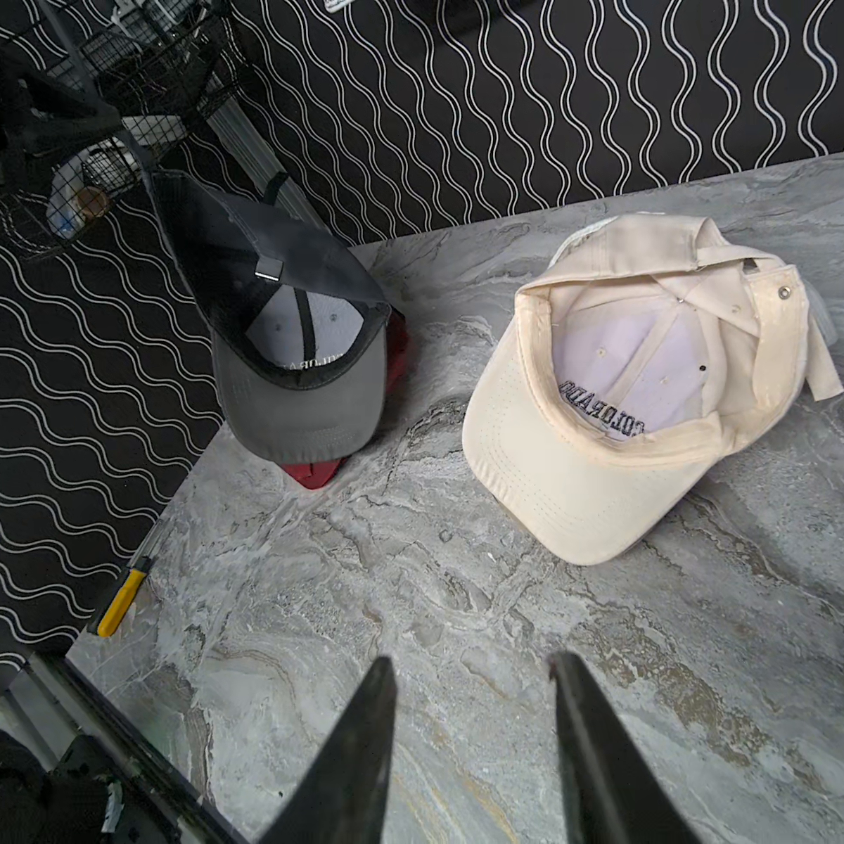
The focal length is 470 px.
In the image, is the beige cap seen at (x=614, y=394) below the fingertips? No
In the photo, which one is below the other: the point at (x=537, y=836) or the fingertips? The point at (x=537, y=836)
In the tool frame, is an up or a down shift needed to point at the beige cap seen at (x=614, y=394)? Down
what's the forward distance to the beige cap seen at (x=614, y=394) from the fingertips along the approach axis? 0.277 m
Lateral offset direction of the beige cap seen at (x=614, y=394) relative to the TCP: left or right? Right
